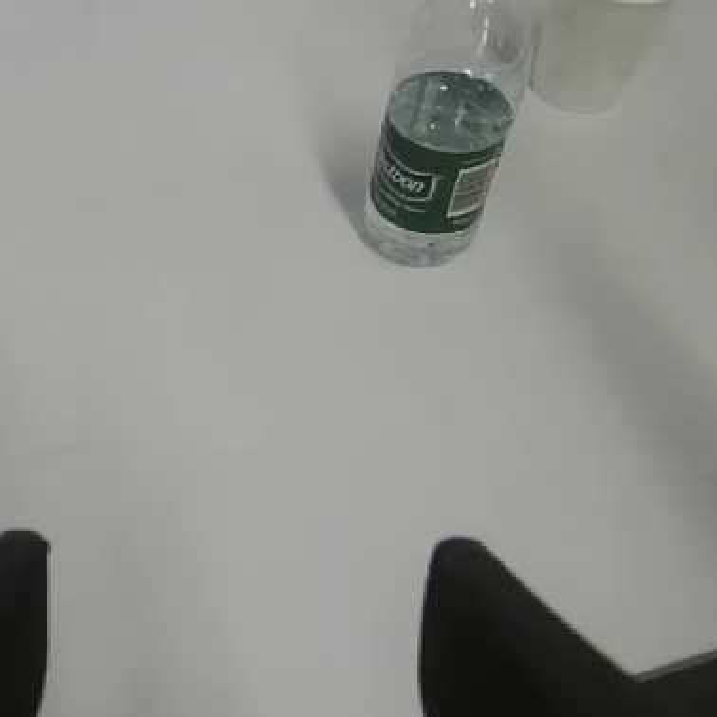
How far is the bottle near 465,59 laterally from where the fingertips are?
1. left by 4 in
2. right by 4 in
Answer: 2.
How far must the jaws travel forward to reach the level of the bottle near 465,59?
1. 17 in
2. 12 in
3. 8 in
4. 25 in
Answer: 2.
